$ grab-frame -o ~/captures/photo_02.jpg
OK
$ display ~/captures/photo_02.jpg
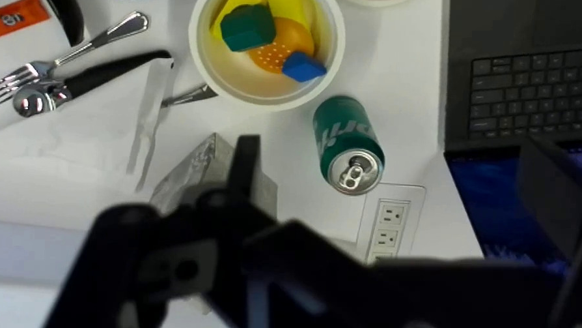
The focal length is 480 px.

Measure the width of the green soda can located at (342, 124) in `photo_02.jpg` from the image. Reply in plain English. The green soda can located at (342, 124) in `photo_02.jpg` measures 2.5 inches across.
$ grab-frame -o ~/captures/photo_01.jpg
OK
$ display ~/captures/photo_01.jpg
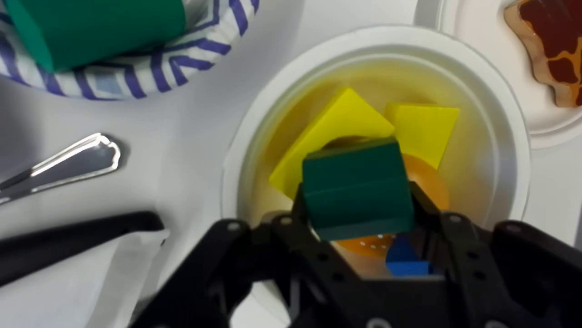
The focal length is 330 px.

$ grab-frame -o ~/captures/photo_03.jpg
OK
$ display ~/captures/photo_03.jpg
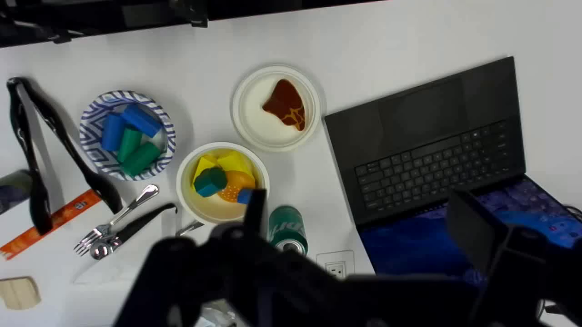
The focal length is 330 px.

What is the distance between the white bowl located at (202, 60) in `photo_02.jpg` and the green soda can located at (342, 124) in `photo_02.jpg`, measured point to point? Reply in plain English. Taking depth into account, the white bowl located at (202, 60) in `photo_02.jpg` and the green soda can located at (342, 124) in `photo_02.jpg` are 6.3 inches apart.
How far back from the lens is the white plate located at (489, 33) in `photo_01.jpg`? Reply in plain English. The white plate located at (489, 33) in `photo_01.jpg` has a depth from the camera of 8.4 inches.
